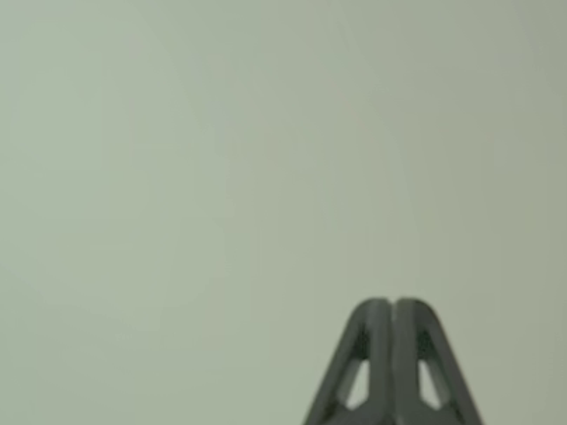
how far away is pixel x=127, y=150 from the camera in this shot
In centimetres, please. 76.0
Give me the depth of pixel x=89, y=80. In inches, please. 29.0
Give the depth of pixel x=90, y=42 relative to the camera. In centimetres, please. 72.1
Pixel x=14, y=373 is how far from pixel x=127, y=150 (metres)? 0.349
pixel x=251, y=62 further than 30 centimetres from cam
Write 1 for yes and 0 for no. 1
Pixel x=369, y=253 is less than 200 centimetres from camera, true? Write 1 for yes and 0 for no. 1
